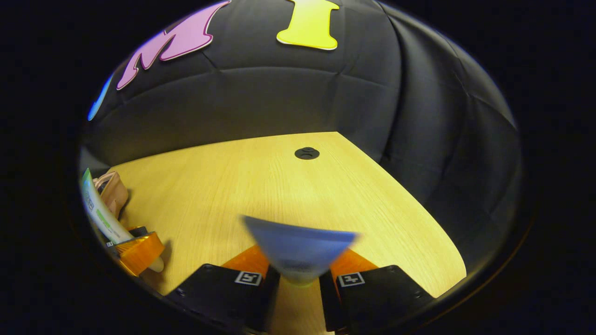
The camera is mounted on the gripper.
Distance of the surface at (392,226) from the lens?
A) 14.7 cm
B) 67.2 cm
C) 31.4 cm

A

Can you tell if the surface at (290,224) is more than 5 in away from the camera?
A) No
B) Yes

B

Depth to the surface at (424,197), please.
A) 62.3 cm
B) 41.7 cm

B

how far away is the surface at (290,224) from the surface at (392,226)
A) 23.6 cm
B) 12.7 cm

B

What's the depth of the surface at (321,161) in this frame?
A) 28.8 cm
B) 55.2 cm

A

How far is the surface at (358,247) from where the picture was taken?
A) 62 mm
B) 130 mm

B

